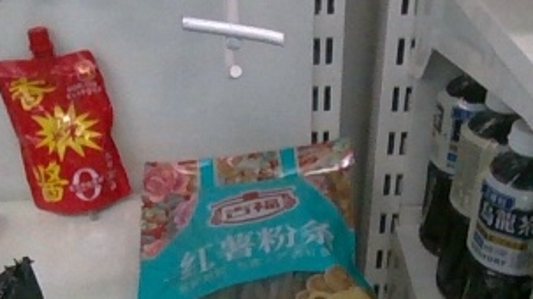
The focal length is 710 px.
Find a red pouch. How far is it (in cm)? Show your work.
Pixel: (60, 109)
Edge pixels: (33, 28), (91, 212)
Size in pixels = sqrt((91 - 33)^2 + (212 - 28)^2) = 193 px
True size ≈ 17.7 cm
Distance from the camera = focal length * true size / size in pixels = 710 * 17.7 / 193 = 65.1 cm
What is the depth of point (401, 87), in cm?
67.1
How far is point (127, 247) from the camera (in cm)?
62.6
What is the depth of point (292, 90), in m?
0.66
